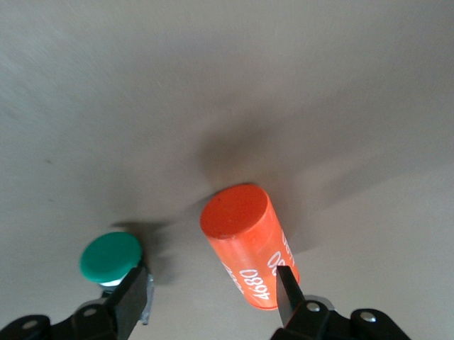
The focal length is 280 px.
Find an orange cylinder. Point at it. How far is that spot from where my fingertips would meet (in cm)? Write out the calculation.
Where the fingertips would meet: pixel (212, 276), depth ≈ 16.4 cm
Orange cylinder: pixel (248, 247), depth ≈ 15.7 cm
Ahead = object depth - fingertip depth = 15.7 - 16.4 = -0.7 cm
Right of the fingertips ≈ 2.1 cm
Down from the fingertips ≈ -2.0 cm
Total distance = √(ahead² + right² + down²) = √((-0.7)² + 2.1² + (-2.0)²) = 3.0 cm
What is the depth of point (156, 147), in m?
0.167
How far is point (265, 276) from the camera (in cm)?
16.9
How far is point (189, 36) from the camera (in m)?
0.134
